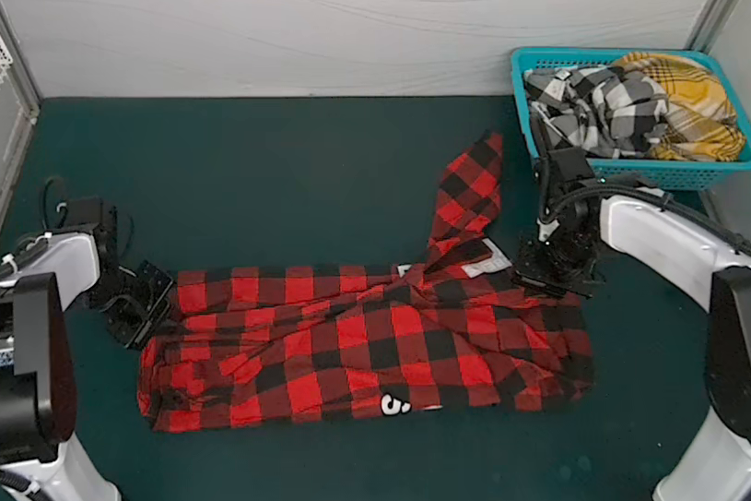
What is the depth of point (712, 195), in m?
1.173
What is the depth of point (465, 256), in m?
1.008
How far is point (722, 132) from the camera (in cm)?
105.3
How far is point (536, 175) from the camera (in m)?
0.824
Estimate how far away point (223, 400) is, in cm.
86.1
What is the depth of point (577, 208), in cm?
71.5
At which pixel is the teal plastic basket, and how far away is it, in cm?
(675, 173), 105.7 cm
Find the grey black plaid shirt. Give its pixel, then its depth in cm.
(620, 105), 107.8 cm
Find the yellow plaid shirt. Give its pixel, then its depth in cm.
(700, 125), 106.7 cm
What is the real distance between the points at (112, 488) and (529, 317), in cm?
57.8
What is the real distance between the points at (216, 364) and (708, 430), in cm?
58.5
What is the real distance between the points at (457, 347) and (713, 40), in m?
0.710
